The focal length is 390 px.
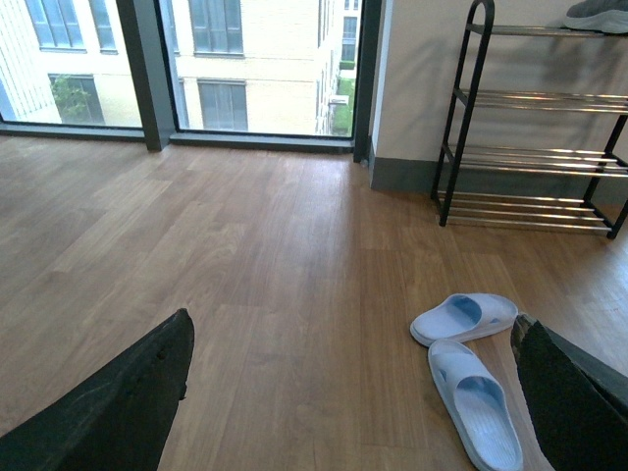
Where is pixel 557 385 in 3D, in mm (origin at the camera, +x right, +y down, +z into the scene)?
(51, 30, 81)

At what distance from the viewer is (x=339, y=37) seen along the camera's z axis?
5.035ft

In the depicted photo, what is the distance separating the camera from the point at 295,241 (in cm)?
105.2

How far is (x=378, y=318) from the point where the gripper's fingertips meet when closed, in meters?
0.726

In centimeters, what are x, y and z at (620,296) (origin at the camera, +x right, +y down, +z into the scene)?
(69.1, 12.6, 87.3)

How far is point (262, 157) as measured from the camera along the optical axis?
5.215ft

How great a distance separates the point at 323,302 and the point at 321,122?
3.562 ft

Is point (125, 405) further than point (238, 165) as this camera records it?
No

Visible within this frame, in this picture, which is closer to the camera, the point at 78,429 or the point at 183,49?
the point at 78,429

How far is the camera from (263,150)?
166.4cm

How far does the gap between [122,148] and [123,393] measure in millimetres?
1828

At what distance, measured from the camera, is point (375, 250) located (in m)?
1.020

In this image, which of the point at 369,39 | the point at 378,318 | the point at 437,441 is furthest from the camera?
the point at 369,39

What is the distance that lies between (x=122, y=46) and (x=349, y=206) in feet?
4.057

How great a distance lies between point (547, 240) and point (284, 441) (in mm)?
897

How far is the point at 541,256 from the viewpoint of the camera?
3.309ft

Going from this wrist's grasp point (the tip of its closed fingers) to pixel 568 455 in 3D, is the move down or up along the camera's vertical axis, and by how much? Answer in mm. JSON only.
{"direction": "down", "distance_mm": 22}

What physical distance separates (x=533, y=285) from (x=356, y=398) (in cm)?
53.1

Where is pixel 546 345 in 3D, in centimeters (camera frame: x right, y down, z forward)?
(5.1, 2.3, 8.6)

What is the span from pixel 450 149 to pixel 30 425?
1.268m

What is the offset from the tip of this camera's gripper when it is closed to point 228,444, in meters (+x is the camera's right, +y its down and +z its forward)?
(-0.137, 0.284, 0.481)

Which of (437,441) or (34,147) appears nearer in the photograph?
(437,441)

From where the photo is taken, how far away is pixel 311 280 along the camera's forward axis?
2.979 ft

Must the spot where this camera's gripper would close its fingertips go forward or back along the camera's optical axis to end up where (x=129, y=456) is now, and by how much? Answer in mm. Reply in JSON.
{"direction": "back", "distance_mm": 29}

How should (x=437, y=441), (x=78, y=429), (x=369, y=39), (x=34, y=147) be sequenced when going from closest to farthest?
1. (x=78, y=429)
2. (x=437, y=441)
3. (x=369, y=39)
4. (x=34, y=147)

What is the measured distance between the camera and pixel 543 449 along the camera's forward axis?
8.8 cm

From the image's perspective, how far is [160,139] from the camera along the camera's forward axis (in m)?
1.645
